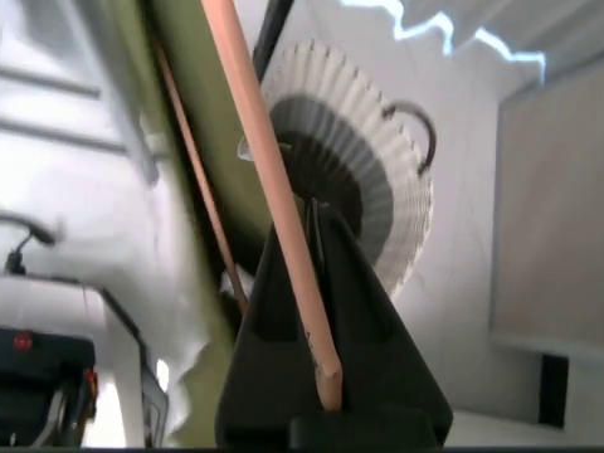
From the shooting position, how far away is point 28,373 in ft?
2.54

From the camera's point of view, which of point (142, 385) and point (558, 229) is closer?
point (142, 385)

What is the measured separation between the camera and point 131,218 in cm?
108.8

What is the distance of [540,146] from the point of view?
130.0 centimetres

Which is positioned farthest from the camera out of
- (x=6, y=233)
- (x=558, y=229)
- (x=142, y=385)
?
(x=558, y=229)

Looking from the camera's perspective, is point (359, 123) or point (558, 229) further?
point (558, 229)

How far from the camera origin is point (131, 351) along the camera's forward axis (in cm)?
82.1

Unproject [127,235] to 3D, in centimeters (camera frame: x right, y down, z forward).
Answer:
(-47.4, 2.5, 108.0)

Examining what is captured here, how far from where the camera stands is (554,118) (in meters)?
1.28

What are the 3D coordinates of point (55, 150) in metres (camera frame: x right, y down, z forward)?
(-0.666, -0.207, 1.055)

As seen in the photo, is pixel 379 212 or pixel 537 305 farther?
pixel 537 305

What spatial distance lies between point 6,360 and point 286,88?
0.80 metres

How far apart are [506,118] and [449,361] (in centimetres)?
84.0

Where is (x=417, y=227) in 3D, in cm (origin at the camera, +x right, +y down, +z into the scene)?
(23.0, 0.0, 83.4)

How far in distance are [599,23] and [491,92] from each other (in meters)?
0.34

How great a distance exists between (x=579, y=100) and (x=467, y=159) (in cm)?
33.8

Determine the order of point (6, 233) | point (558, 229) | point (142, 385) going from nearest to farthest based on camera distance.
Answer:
point (142, 385) < point (6, 233) < point (558, 229)

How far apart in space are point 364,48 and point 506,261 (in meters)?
0.82

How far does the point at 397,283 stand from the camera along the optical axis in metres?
0.79

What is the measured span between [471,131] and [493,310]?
1.971 feet

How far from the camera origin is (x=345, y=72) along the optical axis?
2.714 ft

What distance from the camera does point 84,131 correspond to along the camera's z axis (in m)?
1.08

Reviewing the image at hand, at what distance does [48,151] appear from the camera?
1.05m
